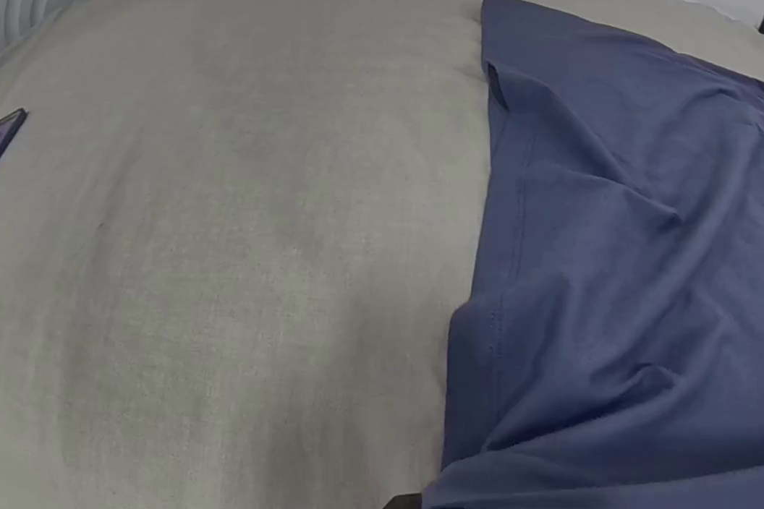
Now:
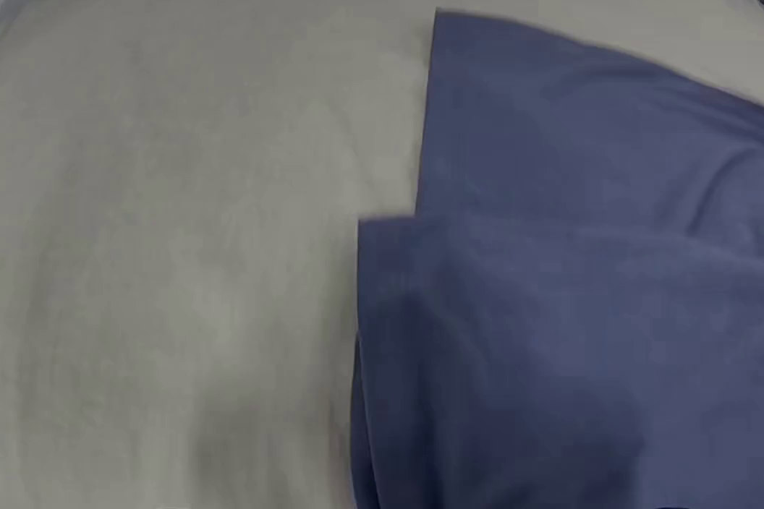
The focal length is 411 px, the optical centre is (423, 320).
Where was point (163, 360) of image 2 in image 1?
[235, 326]
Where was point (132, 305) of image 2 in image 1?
[205, 272]
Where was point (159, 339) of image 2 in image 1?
[232, 306]
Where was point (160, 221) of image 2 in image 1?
[239, 199]
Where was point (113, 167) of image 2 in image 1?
[188, 145]
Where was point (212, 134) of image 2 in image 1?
[291, 128]
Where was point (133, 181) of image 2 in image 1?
[210, 160]
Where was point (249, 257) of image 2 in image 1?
[330, 240]
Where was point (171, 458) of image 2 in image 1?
[233, 419]
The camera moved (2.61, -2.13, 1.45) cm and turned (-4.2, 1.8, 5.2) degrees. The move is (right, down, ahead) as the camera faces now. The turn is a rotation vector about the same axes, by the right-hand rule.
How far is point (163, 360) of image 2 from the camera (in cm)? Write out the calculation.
Match in image 1: (235, 326)
Lens distortion: too large to triangulate
Estimated depth ≈ 17.0 cm
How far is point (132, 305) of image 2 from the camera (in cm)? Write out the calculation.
Match in image 1: (205, 272)
Lens distortion: too large to triangulate
Estimated depth ≈ 18.0 cm
